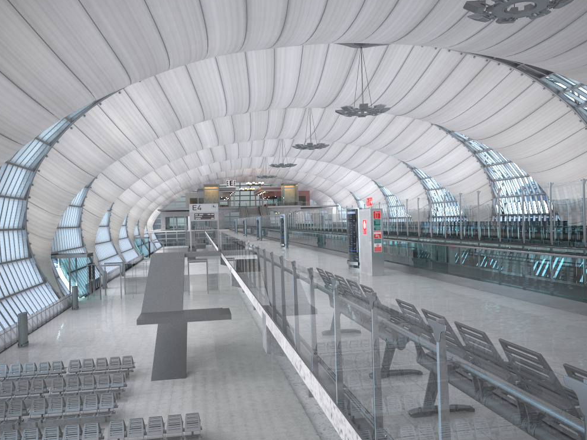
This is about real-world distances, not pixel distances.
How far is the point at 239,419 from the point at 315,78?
3050cm

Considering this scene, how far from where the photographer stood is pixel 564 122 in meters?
44.8

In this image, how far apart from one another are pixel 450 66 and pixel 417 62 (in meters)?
2.71

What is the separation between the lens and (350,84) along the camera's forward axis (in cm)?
4303

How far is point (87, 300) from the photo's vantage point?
45713mm

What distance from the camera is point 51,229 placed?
138ft

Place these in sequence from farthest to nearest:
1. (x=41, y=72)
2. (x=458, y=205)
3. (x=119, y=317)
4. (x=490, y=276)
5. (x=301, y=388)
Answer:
(x=119, y=317), (x=41, y=72), (x=301, y=388), (x=458, y=205), (x=490, y=276)

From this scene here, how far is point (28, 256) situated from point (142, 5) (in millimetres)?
25754

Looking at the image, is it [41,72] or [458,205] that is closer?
[458,205]

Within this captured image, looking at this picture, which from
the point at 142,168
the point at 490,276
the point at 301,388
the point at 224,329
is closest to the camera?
the point at 490,276

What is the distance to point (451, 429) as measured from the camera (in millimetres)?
2366

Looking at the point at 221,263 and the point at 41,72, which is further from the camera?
the point at 221,263

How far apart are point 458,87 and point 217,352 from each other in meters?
30.2

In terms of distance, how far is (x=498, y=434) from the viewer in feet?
6.53

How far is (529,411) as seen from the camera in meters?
1.79

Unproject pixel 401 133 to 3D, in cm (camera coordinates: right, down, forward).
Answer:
(1289, -1028, 6242)

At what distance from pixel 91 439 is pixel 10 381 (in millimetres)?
8410

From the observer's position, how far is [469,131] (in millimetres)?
49747

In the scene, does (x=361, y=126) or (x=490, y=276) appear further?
(x=361, y=126)

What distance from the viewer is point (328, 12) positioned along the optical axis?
25883 mm

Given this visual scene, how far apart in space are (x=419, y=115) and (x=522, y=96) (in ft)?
30.2

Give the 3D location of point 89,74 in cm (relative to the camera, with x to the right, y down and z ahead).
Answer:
(-930, -665, 2391)

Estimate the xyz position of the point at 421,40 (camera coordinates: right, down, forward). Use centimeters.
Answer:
(764, -1071, 3122)
